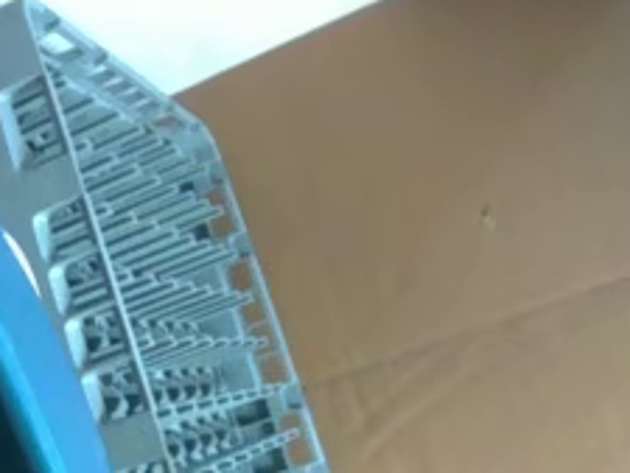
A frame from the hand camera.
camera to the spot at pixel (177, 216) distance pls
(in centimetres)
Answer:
92.3 cm
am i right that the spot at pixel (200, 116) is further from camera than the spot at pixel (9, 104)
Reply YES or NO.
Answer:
YES
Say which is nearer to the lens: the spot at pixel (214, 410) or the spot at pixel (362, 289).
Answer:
the spot at pixel (214, 410)
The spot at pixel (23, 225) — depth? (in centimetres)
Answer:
62.1 cm
